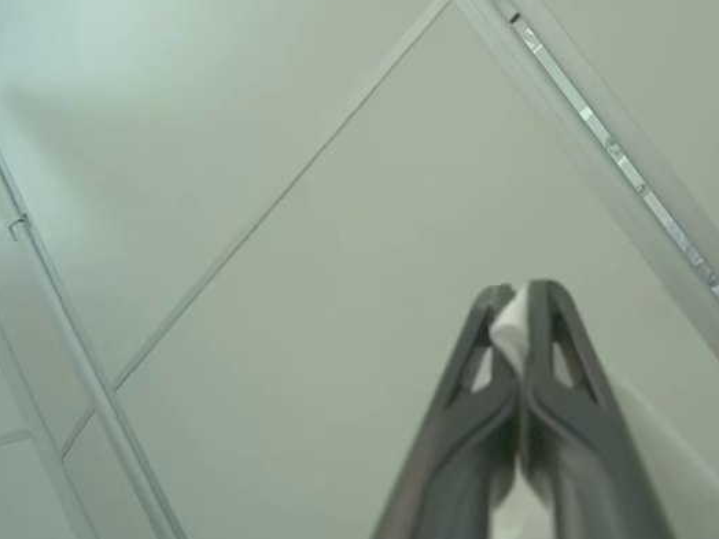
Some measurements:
the camera and the spot at pixel (202, 283) less than 1700 millimetres apart? Answer: yep
What is the range offset of the spot at pixel (180, 133) behind the spot at pixel (578, 251), in mm? Leave out the unit. Answer: 411
Which is the more faraway one, the spot at pixel (467, 4) or the spot at pixel (92, 166)? Answer: spot at pixel (92, 166)
Which is closer to the camera if you compare the spot at pixel (136, 104) and the spot at pixel (690, 244)? Answer: spot at pixel (690, 244)
Tell me how far it is between the spot at pixel (180, 133) and the spot at pixel (136, 104). Use mm. Leave out the unit. Answer: 126
